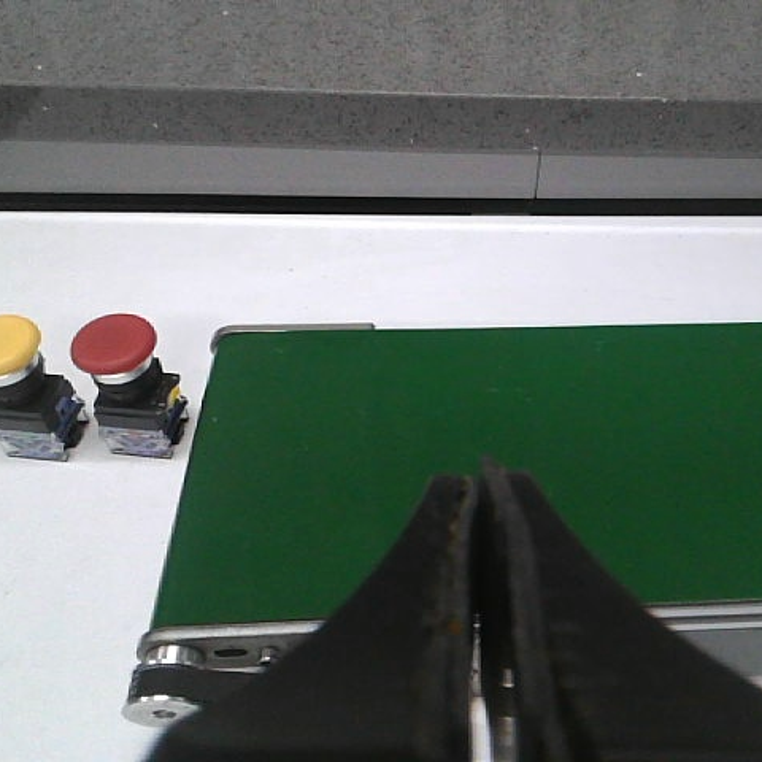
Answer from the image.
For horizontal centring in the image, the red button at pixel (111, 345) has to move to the right.
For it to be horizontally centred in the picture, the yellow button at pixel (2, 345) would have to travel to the right.
